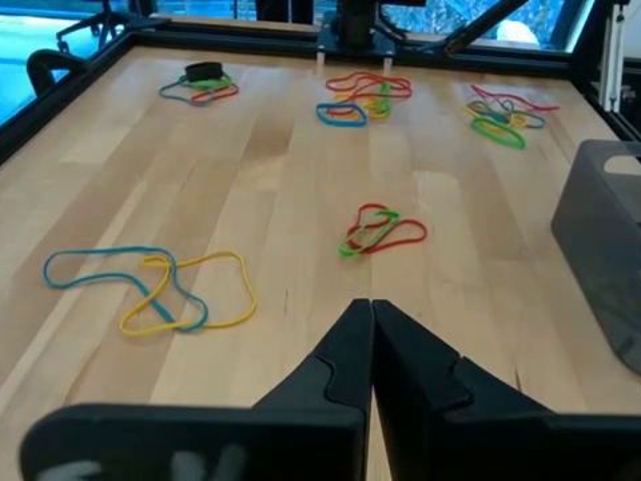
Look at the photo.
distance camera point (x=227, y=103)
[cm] 57.7 centimetres
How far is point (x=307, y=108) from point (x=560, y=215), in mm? 334 millimetres
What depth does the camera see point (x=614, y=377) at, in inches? 11.7 inches
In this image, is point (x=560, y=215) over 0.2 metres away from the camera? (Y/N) Y
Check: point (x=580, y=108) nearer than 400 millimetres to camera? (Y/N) N
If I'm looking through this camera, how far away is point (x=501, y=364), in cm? 30.1 centimetres
